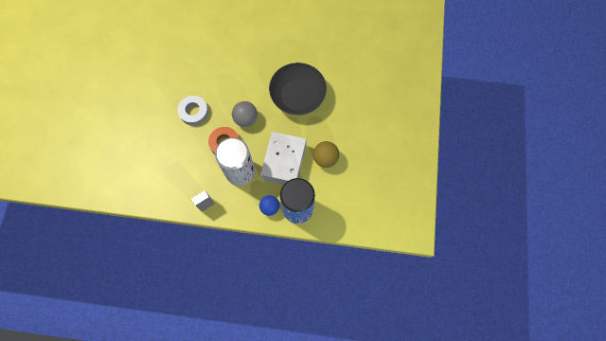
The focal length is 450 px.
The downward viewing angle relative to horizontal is 73 degrees.
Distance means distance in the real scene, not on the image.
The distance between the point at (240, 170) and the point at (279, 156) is 4.2 inches.
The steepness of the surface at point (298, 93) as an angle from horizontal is 0 degrees.
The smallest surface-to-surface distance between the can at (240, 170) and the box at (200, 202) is 2.0 inches.
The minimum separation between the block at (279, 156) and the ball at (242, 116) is 1.9 inches.
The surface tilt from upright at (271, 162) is 90 degrees.
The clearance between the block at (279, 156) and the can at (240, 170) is 0.7 inches.
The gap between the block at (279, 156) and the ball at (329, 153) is 0.8 inches.
